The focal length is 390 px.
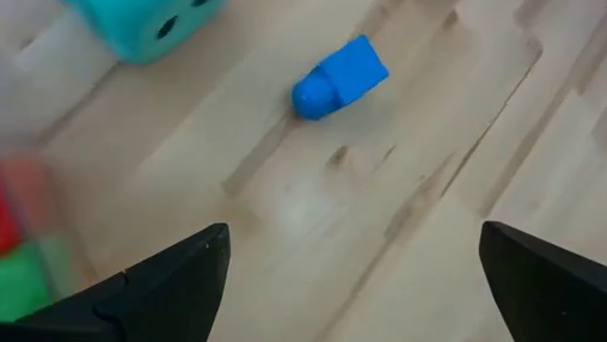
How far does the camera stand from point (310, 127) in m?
0.266

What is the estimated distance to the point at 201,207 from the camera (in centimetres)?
24.6

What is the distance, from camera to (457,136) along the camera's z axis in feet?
0.980

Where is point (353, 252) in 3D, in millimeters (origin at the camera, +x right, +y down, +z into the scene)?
(36, 58, 273)

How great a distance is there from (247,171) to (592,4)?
35.3 centimetres

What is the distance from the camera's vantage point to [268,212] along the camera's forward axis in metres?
0.257

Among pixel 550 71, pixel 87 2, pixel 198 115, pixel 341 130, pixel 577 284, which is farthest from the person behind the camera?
pixel 550 71

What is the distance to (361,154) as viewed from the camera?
27.6cm

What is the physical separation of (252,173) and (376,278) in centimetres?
11.7

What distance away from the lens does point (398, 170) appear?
28.4 centimetres

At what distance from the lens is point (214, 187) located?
0.249m

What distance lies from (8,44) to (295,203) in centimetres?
18.7

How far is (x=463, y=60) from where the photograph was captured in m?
0.302

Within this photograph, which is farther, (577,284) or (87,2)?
(87,2)

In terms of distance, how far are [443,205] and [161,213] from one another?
0.202m

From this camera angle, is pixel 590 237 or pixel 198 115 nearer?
pixel 198 115

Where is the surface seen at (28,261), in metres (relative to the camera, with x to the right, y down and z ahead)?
(-0.117, 0.038, 0.169)

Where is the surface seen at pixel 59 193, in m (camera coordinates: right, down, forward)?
(-0.138, 0.013, 0.225)

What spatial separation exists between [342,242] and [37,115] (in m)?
0.200

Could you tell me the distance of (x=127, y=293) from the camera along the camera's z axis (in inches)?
2.67

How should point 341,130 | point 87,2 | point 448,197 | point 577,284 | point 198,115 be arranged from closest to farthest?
1. point 577,284
2. point 87,2
3. point 198,115
4. point 341,130
5. point 448,197

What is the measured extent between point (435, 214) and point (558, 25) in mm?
210

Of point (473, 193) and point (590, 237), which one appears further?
point (590, 237)
